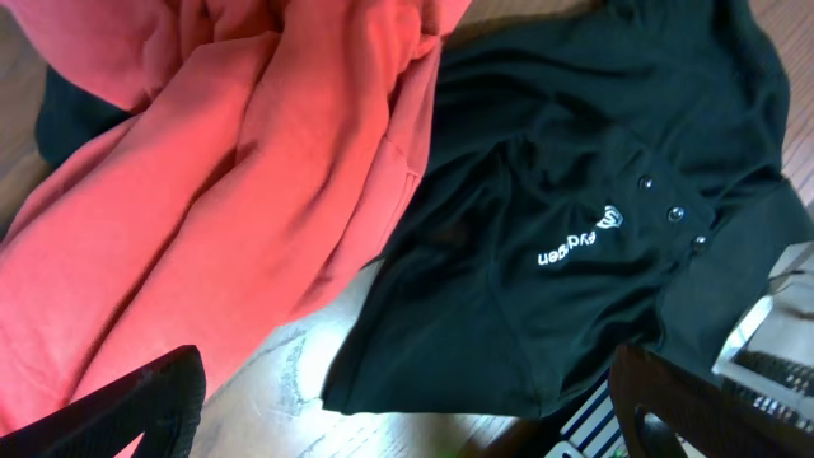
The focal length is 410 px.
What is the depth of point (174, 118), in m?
0.23
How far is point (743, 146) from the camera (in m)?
0.32
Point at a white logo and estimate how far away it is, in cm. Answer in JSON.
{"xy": [612, 222], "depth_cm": 31.3}
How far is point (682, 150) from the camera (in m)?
0.31
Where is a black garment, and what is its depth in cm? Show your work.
Position in the image: (612, 108)
Edge pixels: (517, 27), (582, 391)
Span in pixels = sqrt((582 - 517)^2 + (391 - 27)^2) = 370 px
Real span ≈ 28.5 cm
Depth = focal length * real span / span in pixels = 410 * 28.5 / 370 = 31.6 cm
